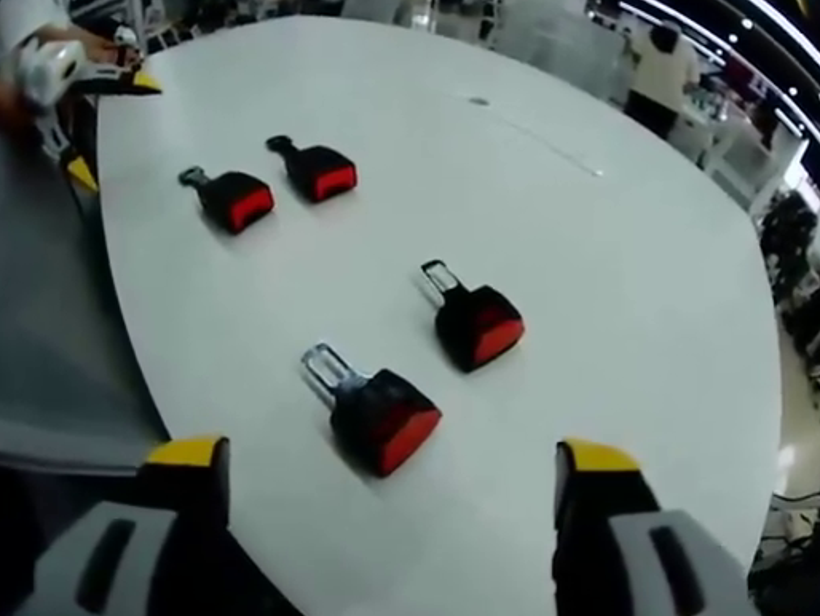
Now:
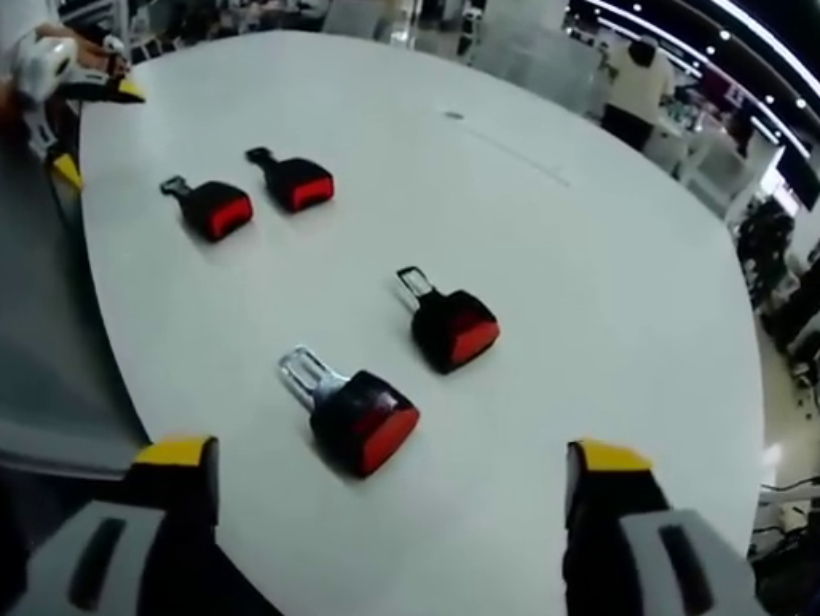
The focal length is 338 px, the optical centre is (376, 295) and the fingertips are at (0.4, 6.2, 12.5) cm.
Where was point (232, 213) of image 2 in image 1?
[252, 204]
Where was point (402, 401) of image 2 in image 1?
[424, 401]
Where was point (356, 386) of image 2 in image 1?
[378, 385]
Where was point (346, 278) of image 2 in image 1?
[370, 271]
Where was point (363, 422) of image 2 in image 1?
[383, 421]
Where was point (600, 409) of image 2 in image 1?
[618, 410]
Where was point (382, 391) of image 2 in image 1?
[403, 390]
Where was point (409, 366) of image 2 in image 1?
[432, 363]
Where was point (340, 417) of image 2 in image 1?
[361, 416]
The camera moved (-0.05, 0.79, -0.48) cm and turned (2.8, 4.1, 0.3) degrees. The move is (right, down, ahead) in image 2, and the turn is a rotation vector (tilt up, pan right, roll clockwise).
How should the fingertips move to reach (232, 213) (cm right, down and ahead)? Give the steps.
Same point in image 1: (252, 204)
Lens distortion: small
Without the rotation = (252, 204) rotated by (-2.8, -4.1, -0.3) degrees = (225, 220)
Disparity in x = 225 - 232 = -7 px, too small to triangulate
Depth ≈ 27.0 cm
Right of the camera ≈ -12.6 cm
Down from the camera ≈ -7.2 cm
Offset = (right, down, depth) - fingertips = (-12.6, -7.2, 27.0) - (0.4, 6.2, 12.5) = (-13.0, -13.4, 14.5) cm
Would closing now pinch that exact spot? no
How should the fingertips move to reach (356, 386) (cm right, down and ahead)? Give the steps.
Same point in image 1: (378, 385)
Lens distortion: small
Without the rotation = (378, 385) rotated by (-2.8, -4.1, -0.3) degrees = (354, 403)
Disparity in y = 403 - 386 = 17 px
Pixels from centre = 403 - 295 = 108 px
Depth = (focal length × move down - pixels from centre × move ahead) / disparity = (338 × 0.79 - 108 × (-0.48)) / 17 = (267.02 - (-51.84)) / 17 = 318.86 / 17 = 18.8 cm
Right of the camera ≈ -1.2 cm
Down from the camera ≈ 5.2 cm
Offset = (right, down, depth) - fingertips = (-1.2, 5.2, 18.8) - (0.4, 6.2, 12.5) = (-1.6, -1.0, 6.3) cm
Would closing now pinch that exact spot? no
